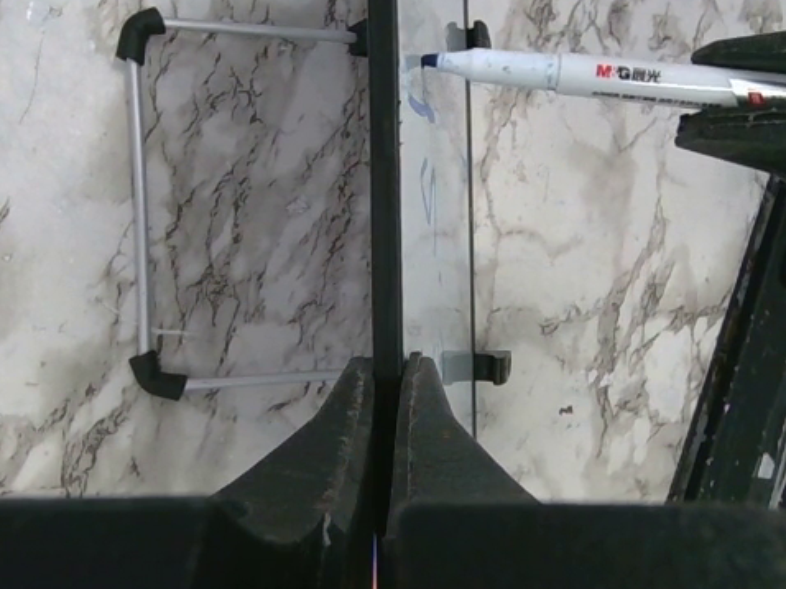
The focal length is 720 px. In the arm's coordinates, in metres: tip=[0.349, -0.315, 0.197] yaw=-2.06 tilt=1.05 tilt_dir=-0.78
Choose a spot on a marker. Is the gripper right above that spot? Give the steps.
Marker: at (577, 76)
Where the gripper would land: (225, 367)
Offset right in the picture: about 0.043 m
Offset up in the picture: about 0.070 m
Picture right, in the arm's axes = (cos(yaw), sin(yaw)) = (cos(-2.06), sin(-2.06)) = (-0.470, -0.883)
Picture up, in the arm's axes = (-sin(yaw), cos(yaw)) = (0.883, -0.470)
Move = offset right * picture right + offset up * picture up = 0.043 * (-0.470, -0.883) + 0.070 * (0.883, -0.470) = (0.042, -0.071) m
New position = tip + move = (0.349, -0.315) + (0.042, -0.071) = (0.391, -0.386) m
Distance to move = sqrt(0.042^2 + (-0.071)^2) = 0.082 m
Lined up (within 0.02 m)? 0.082 >= 0.02, so no
